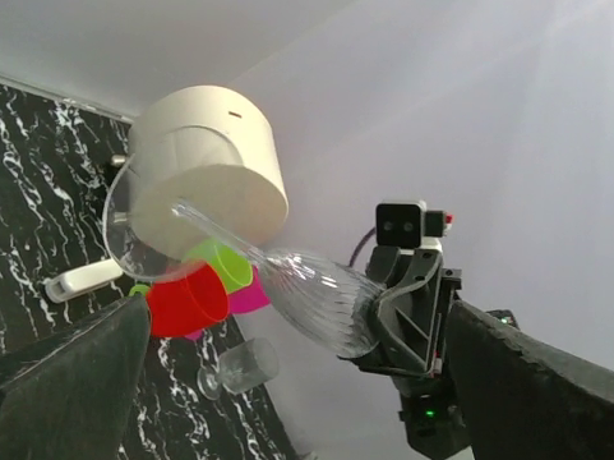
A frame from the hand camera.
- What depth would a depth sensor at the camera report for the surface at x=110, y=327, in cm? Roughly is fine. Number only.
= 12
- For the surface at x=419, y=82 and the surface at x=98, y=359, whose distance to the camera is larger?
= surface at x=419, y=82
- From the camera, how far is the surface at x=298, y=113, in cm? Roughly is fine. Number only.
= 98
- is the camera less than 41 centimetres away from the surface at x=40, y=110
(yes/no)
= no
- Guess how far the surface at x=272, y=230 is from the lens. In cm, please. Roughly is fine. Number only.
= 81
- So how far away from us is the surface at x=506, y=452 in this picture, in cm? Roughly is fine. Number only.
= 10
